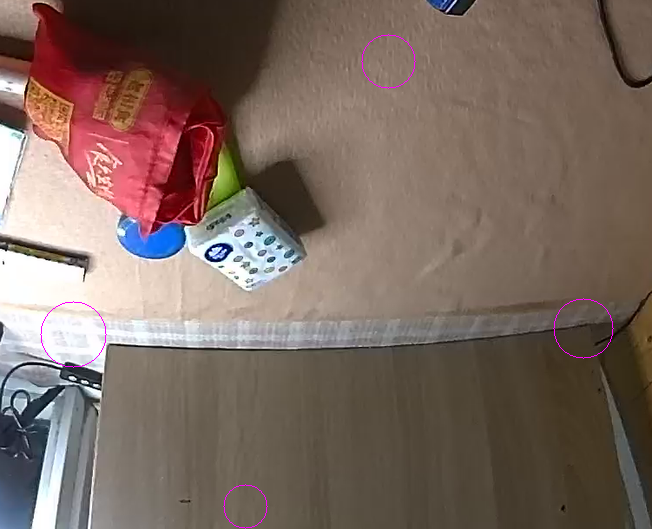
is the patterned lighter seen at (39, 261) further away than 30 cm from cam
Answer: Yes.
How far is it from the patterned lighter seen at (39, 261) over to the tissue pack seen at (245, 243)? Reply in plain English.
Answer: Roughly 17.4 cm.
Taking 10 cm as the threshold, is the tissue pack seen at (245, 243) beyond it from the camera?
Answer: Yes.
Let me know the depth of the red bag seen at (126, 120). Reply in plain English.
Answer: Somewhere near 23.9 cm.
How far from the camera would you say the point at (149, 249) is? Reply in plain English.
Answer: It's 38.1 cm away.
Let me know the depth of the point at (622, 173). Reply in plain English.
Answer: Looks like 41.9 cm.
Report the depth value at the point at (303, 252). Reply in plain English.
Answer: That's 39.3 cm.
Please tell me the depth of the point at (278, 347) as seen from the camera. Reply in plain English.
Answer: 53.3 cm or so.
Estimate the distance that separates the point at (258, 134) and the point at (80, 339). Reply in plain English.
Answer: Just about 30.4 cm.
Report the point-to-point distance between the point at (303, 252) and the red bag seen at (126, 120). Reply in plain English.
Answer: Around 18.4 cm, point to point.
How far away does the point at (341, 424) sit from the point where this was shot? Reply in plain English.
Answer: It's about 51.0 cm away.
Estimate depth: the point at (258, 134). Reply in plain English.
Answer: 33.2 cm from the camera.
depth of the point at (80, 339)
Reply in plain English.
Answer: The point at (80, 339) sits about 49.2 cm away.
